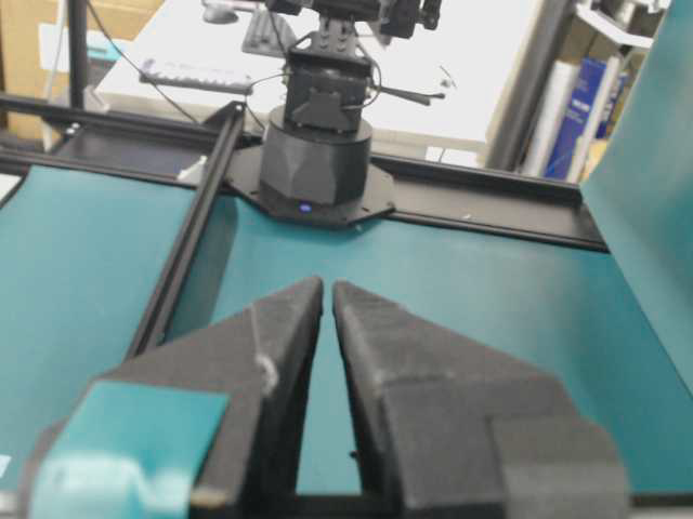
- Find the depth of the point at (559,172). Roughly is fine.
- 200 centimeters.
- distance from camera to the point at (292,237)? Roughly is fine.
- 76 centimeters.
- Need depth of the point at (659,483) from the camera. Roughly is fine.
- 54 centimeters.
